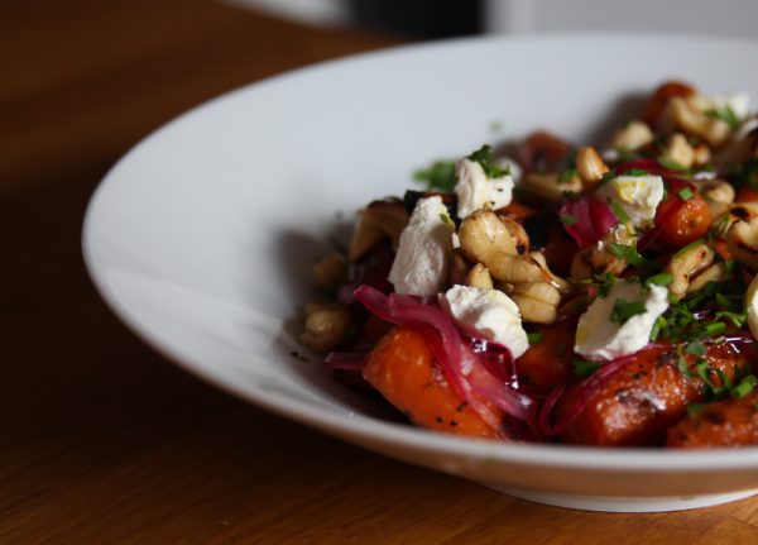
| lens-to-roasted carrot at <644, 398> distance | 0.411 m. |
| sensor-to-cashew nut at <601, 256> distance | 0.443 m. |
| distance from the roasted carrot at <644, 398> to point <125, 186> | 0.169 m. |
| camera-to-white cheese crumble at <423, 249> distance | 0.452 m. |
| which nearer the orange carrot piece at <422, 386> or point <13, 300> | The orange carrot piece at <422, 386>. |
| point <533, 286> camera range | 0.433 m. |
| lens-to-point <125, 186> distance | 0.471 m. |
| depth at point <92, 433> | 0.458 m. |
